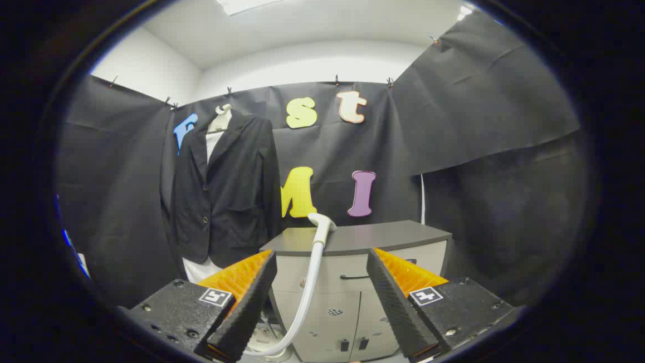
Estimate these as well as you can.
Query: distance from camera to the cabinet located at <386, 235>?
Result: 495 millimeters
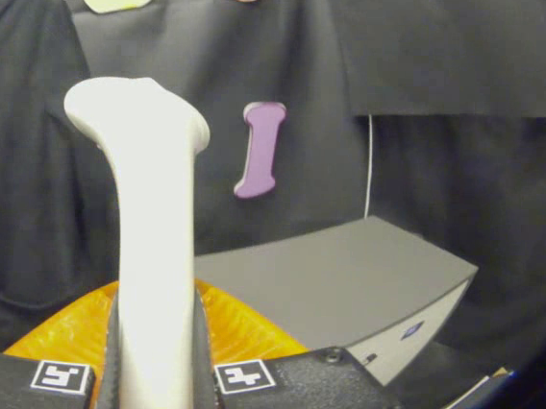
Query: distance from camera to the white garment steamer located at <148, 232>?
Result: 120 millimeters
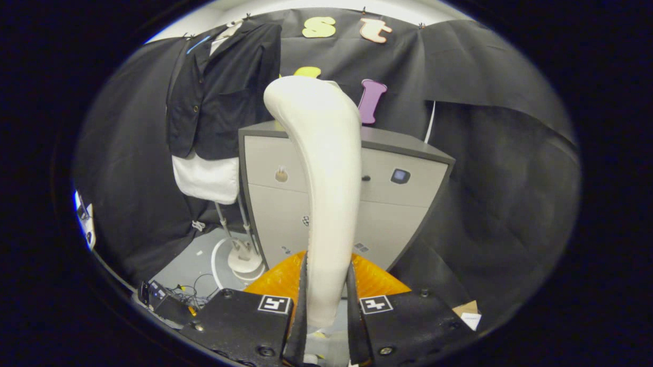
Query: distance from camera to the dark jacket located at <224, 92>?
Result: 375 millimeters
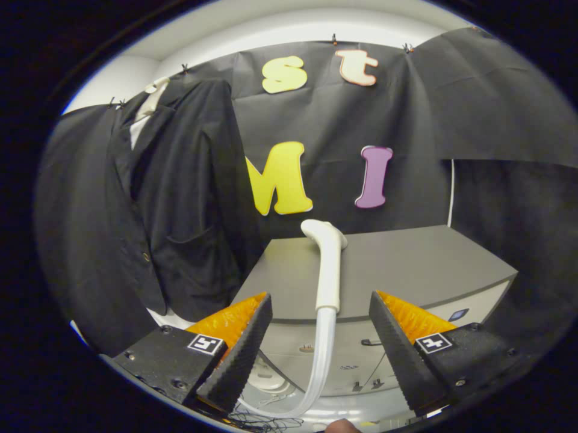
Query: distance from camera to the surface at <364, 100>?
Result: 620 millimeters
